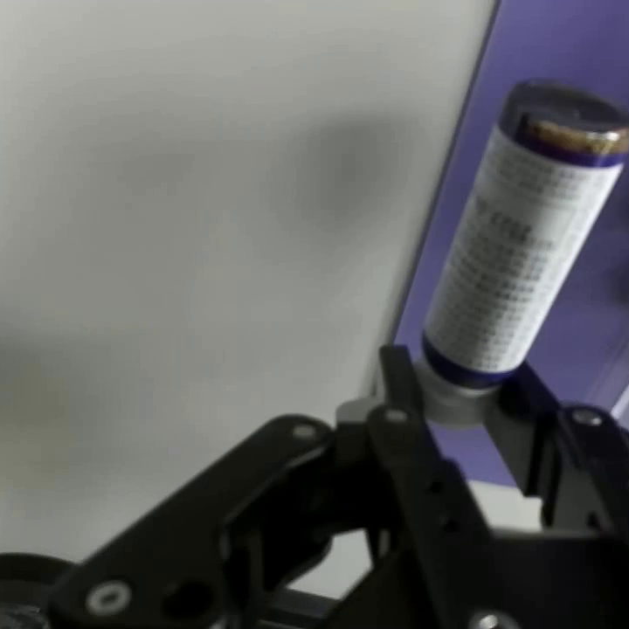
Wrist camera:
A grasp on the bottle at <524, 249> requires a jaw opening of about 25 mm.
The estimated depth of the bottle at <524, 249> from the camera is 126 mm.
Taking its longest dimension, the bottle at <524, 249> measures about 80 mm.
